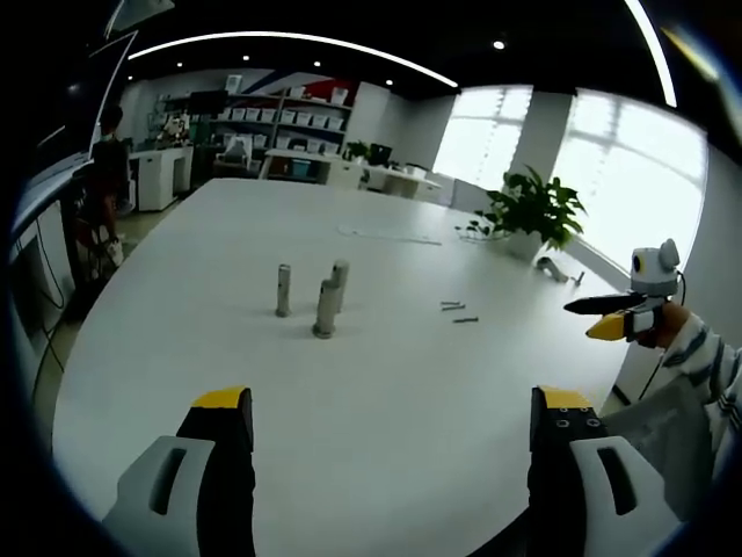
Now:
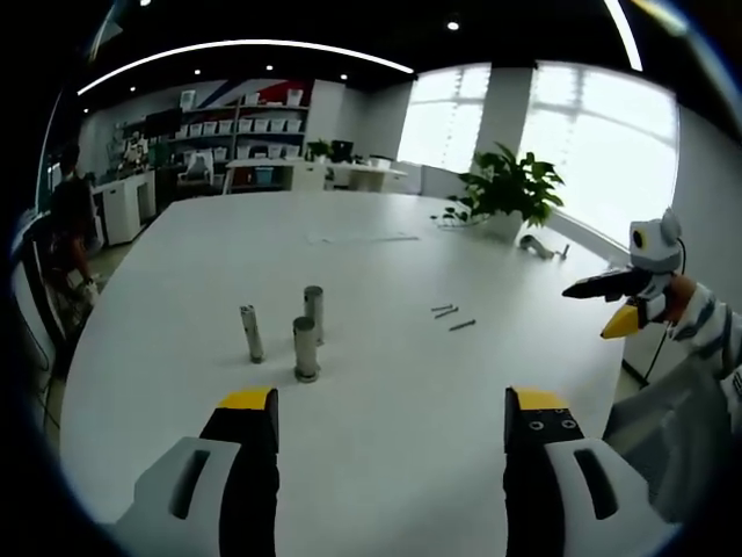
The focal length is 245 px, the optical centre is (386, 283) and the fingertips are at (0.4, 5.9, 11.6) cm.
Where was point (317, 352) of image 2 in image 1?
[334, 318]
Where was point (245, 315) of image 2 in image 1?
[282, 271]
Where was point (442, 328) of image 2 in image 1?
[447, 320]
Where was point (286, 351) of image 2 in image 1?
[308, 311]
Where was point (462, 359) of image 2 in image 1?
[461, 348]
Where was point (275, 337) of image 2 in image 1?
[299, 300]
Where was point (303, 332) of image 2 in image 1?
[330, 290]
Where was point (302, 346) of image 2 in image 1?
[325, 305]
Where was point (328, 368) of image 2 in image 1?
[343, 332]
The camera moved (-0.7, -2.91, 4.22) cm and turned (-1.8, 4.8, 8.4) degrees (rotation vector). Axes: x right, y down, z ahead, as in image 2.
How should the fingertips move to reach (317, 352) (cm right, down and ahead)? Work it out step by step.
Same point in image 1: (334, 318)
Lens distortion: too large to triangulate
Depth by eye ~ 24.8 cm
Right of the camera ~ -7.4 cm
Down from the camera ~ 7.5 cm
From the fingertips = (right, down, depth) - fingertips = (-7.4, 7.5, 24.8) - (0.4, 5.9, 11.6) = (-7.8, 1.6, 13.2) cm
Between the fingers? no
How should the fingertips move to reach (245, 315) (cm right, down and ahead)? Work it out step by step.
Same point in image 1: (282, 271)
Lens distortion: too large to triangulate
Depth by eye ~ 18.7 cm
Right of the camera ~ -12.3 cm
Down from the camera ~ 2.8 cm
From the fingertips = (right, down, depth) - fingertips = (-12.3, 2.8, 18.7) - (0.4, 5.9, 11.6) = (-12.7, -3.1, 7.1) cm
Between the fingers? no
